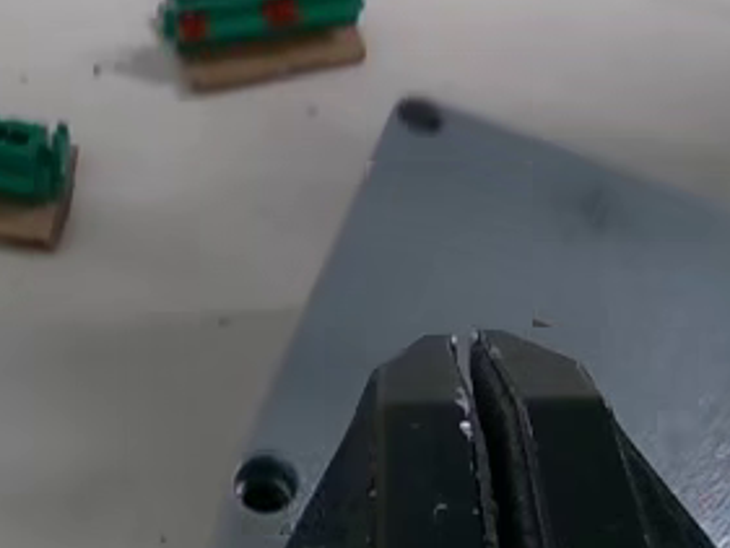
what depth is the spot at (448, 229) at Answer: Approximately 150mm.
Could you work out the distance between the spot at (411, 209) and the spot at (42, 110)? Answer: Somewhere around 109mm.
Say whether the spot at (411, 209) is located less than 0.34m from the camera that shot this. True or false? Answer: true
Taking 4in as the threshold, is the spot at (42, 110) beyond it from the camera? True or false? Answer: true
